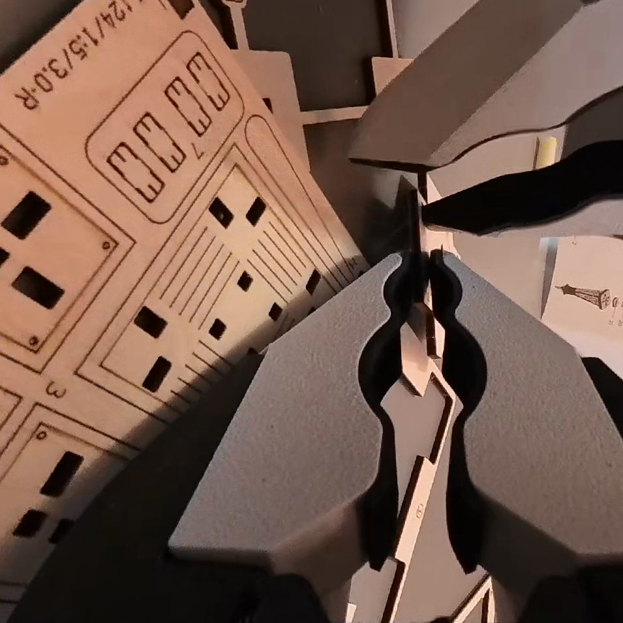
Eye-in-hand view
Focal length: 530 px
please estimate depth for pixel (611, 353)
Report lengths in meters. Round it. Depth: 0.29 meters.
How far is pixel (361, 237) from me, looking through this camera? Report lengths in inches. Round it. I'd estimate 6 inches.
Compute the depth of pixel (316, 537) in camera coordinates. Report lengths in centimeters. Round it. That's 7 centimeters.
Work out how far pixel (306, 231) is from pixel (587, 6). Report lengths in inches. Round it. Somewhere around 3 inches.
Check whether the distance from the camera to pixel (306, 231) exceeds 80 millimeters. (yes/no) yes
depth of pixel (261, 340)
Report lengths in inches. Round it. The camera is 4 inches from pixel (261, 340).
